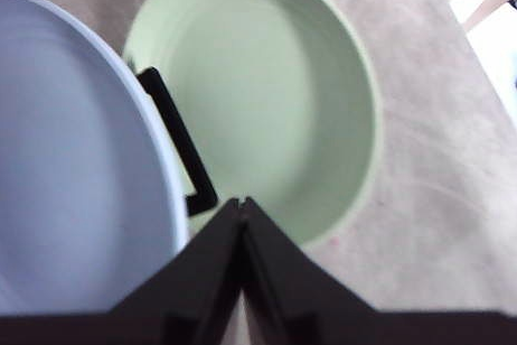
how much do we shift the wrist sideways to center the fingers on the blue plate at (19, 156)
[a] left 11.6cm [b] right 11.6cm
a
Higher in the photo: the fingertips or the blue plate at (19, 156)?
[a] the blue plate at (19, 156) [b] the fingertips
a
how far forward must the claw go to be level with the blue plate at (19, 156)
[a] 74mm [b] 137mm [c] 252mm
b
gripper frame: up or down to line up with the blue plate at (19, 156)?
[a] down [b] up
a
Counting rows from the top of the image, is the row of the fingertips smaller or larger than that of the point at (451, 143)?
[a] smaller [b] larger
b
